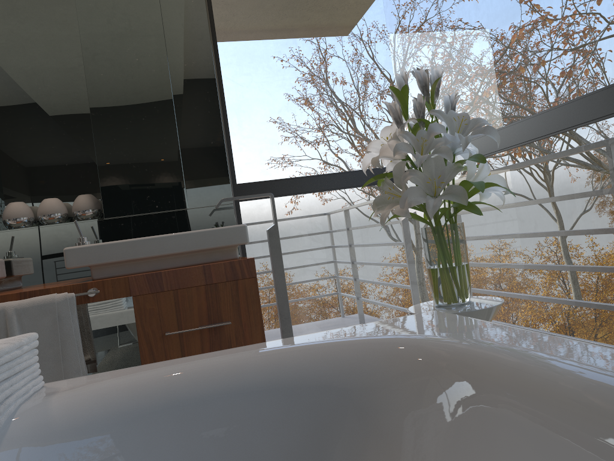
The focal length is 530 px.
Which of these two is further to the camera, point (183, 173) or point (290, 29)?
point (290, 29)

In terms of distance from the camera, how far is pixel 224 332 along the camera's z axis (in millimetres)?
2206

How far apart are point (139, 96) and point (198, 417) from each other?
6.16 feet

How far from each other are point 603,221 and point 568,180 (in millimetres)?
394

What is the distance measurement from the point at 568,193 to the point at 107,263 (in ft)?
9.51

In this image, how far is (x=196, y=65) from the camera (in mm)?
2701

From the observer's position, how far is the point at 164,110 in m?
2.63

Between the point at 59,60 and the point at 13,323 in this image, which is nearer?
the point at 13,323

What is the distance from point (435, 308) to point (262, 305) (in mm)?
6893

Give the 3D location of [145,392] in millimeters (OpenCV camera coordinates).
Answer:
(-358, 369, 1177)

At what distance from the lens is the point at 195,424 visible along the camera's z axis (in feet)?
3.82

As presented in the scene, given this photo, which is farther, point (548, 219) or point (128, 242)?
point (548, 219)

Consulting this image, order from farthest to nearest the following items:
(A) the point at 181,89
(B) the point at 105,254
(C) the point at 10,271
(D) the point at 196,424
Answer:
(A) the point at 181,89
(C) the point at 10,271
(B) the point at 105,254
(D) the point at 196,424

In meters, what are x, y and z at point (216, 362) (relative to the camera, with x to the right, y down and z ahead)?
(-0.21, 0.33, 1.26)

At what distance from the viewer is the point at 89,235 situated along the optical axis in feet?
8.33

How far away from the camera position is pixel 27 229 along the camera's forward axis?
8.13ft

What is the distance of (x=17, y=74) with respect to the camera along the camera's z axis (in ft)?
8.87

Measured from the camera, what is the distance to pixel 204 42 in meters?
2.72

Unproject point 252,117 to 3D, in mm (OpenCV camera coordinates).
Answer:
(-551, -1077, 5345)

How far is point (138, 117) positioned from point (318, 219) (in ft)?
9.67

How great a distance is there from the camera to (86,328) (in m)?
2.13

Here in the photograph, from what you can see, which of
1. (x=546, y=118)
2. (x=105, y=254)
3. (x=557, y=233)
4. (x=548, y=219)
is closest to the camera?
(x=546, y=118)

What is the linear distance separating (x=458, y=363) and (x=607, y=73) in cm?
293
